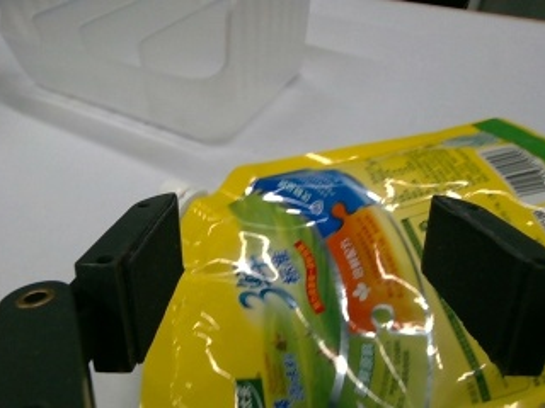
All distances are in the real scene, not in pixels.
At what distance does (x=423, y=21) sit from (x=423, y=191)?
0.308m

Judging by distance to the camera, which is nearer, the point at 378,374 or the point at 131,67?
the point at 378,374

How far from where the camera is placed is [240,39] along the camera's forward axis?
214mm

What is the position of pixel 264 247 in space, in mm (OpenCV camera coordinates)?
(-4, 20, 169)

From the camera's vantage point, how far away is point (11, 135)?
10.69 inches

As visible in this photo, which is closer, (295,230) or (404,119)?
(295,230)

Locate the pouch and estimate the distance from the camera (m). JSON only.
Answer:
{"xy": [336, 281], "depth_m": 0.156}

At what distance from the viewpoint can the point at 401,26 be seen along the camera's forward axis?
381mm

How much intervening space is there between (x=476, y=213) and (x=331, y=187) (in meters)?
0.097

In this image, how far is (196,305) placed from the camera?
15.5 centimetres

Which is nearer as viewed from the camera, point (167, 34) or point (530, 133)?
point (530, 133)

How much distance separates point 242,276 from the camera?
0.162 metres

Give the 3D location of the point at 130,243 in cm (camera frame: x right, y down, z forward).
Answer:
(-2.8, 0.8, 7.3)

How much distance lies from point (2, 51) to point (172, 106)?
268 millimetres

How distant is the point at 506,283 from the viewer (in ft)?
0.234

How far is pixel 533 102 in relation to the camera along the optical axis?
0.278 meters

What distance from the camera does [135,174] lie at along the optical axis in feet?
0.776

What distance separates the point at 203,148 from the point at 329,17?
25.0 cm
